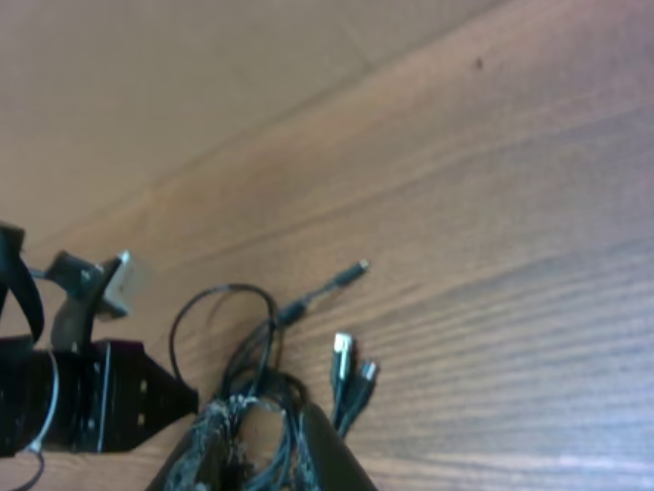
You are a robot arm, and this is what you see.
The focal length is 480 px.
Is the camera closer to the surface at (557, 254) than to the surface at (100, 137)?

yes

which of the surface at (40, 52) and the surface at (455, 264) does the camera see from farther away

surface at (40, 52)

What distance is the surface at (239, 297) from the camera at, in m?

0.477

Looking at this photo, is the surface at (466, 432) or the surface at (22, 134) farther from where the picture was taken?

surface at (22, 134)

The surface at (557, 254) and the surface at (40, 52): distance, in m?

0.543

